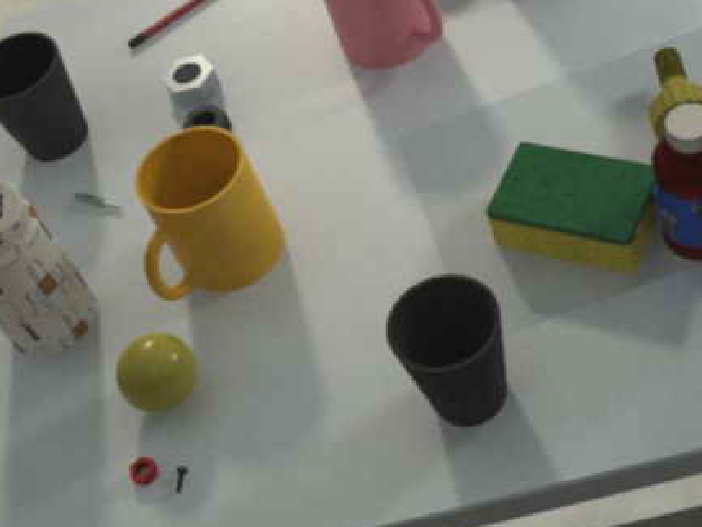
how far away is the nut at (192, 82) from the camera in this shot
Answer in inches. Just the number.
43.5
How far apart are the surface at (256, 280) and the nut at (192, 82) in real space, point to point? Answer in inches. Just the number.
8.2
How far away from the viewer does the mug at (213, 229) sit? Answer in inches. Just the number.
36.8
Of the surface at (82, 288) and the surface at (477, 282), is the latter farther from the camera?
no
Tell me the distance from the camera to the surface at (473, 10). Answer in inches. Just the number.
43.3
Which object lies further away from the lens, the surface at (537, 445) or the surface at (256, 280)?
surface at (256, 280)
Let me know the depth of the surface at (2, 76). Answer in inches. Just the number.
43.7
